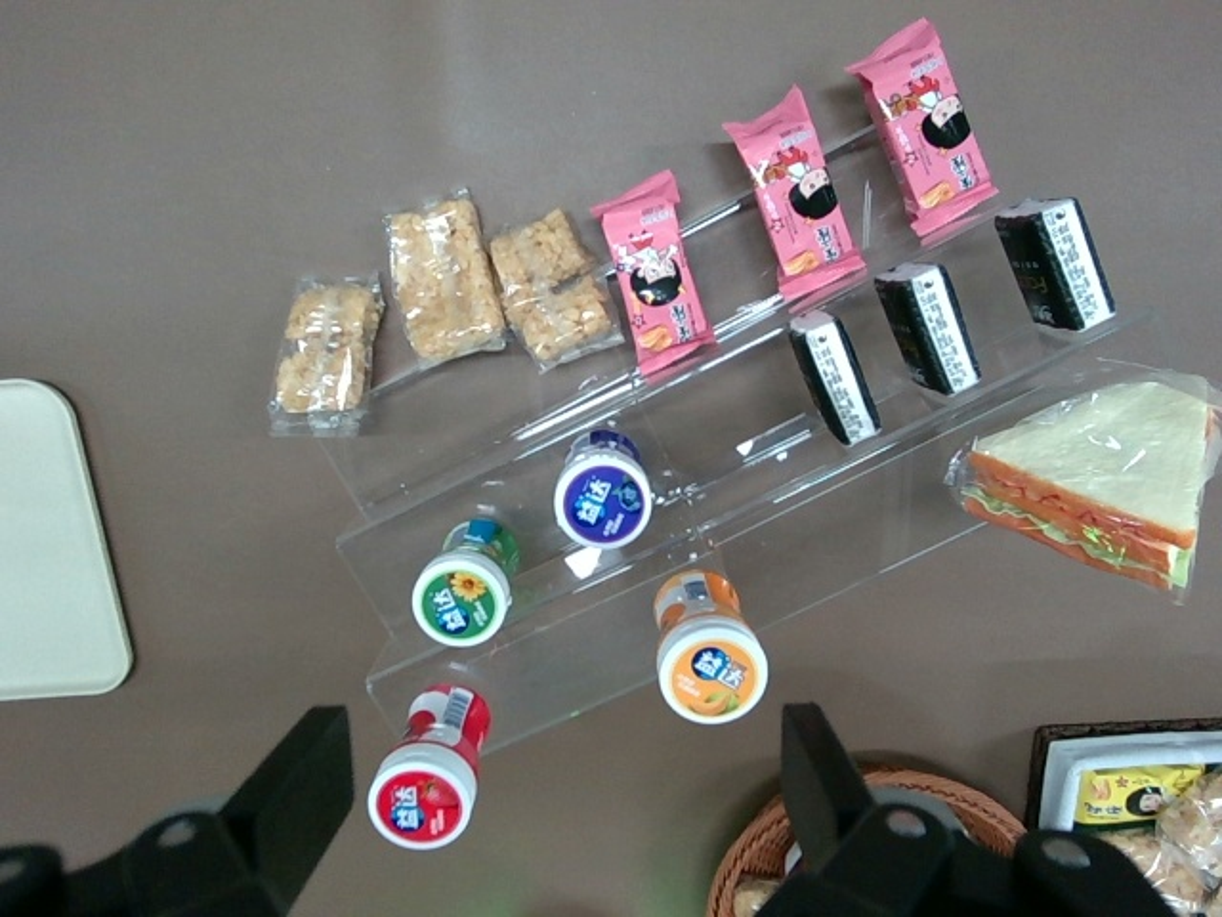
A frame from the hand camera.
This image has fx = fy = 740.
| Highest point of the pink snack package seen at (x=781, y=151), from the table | 2.6 inches |
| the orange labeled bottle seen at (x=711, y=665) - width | 2.0 inches |
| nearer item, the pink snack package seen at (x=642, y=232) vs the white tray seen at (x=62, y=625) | The pink snack package |
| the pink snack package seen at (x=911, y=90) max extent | 4.8 inches |
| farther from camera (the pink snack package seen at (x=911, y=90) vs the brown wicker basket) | The brown wicker basket |
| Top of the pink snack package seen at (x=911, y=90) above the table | 2.6 inches |
